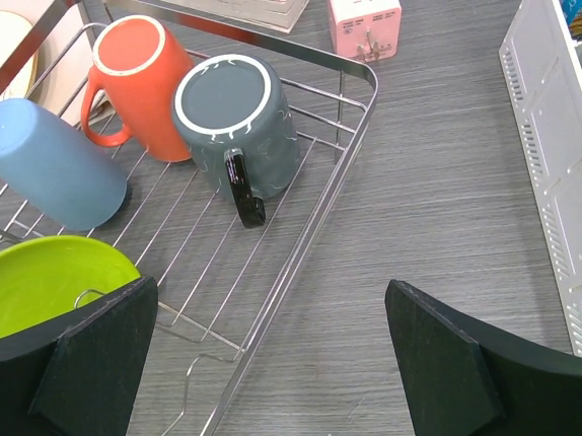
1. If the arm carries something sideways from the light blue mug @ (47, 161) to the orange mug @ (141, 65), which direction does it move across the picture, right or left?
(a) right
(b) left
(a)
2. Imagine showing someone this image flipped left-to-right; which object would they see farther left, the dark grey mug @ (231, 116) or the orange mug @ (141, 65)?
(a) the dark grey mug
(b) the orange mug
(a)
3. With scissors working up from the picture's bottom, which of the light blue mug @ (47, 161) or the orange mug @ (141, 65) do they reach first?
(a) the light blue mug
(b) the orange mug
(a)
4. Would light from a torch held at the light blue mug @ (47, 161) have to travel right or left across the picture to reach the dark grey mug @ (231, 116)?
(a) left
(b) right
(b)
